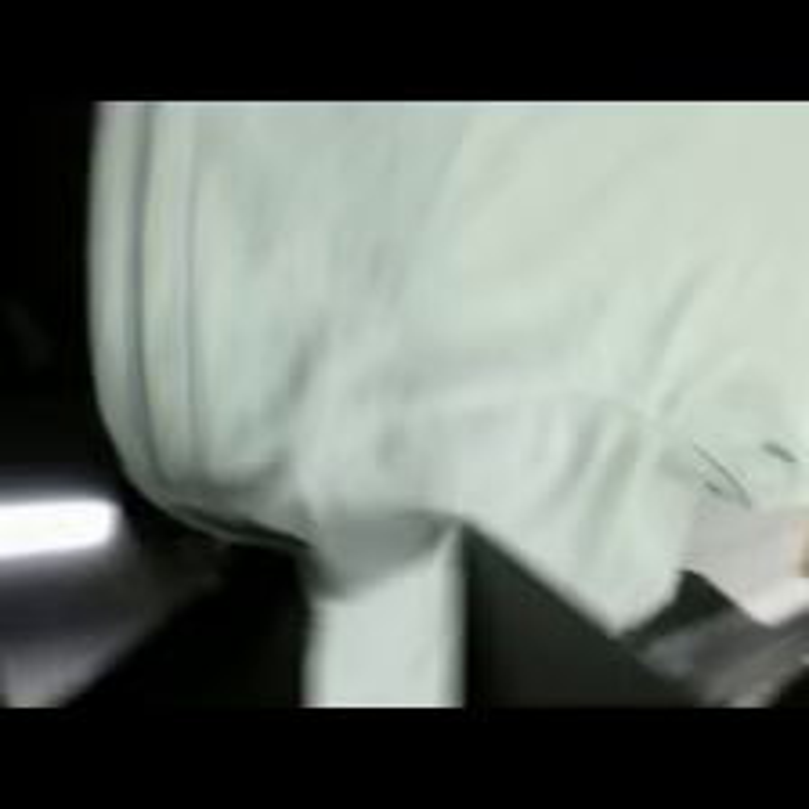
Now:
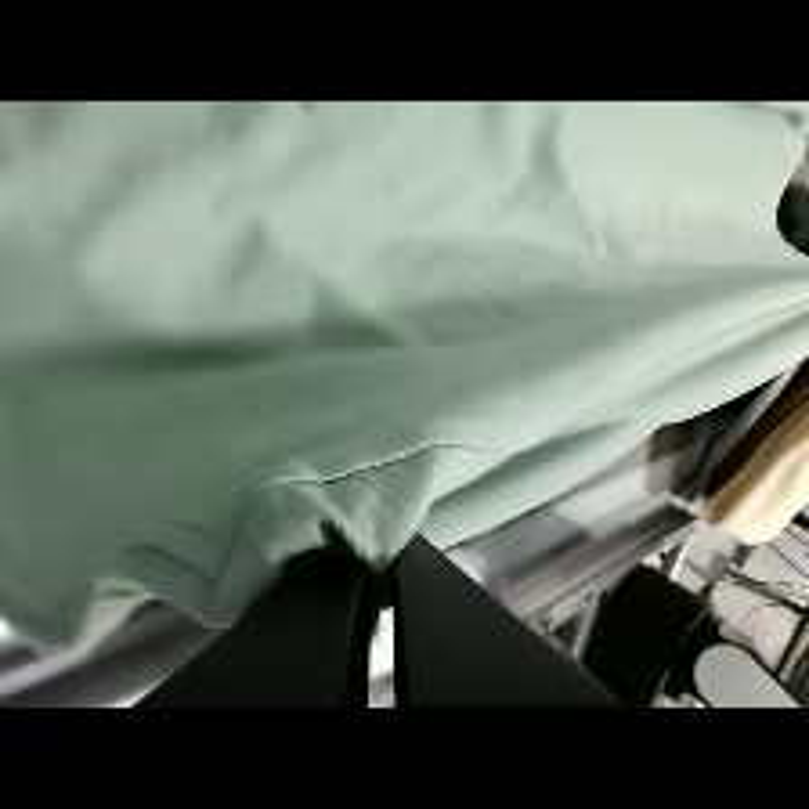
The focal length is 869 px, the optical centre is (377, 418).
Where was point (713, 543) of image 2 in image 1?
out of view
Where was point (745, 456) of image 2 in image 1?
out of view
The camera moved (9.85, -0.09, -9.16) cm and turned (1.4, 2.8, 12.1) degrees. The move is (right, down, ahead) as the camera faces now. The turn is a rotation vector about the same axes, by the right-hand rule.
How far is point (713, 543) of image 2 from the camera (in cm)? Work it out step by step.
Same point in image 1: out of view, so can't triangulate
Estimated depth ~ 96.4 cm
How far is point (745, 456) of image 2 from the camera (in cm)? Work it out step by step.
Same point in image 1: out of view, so can't triangulate
Estimated depth ~ 83.0 cm
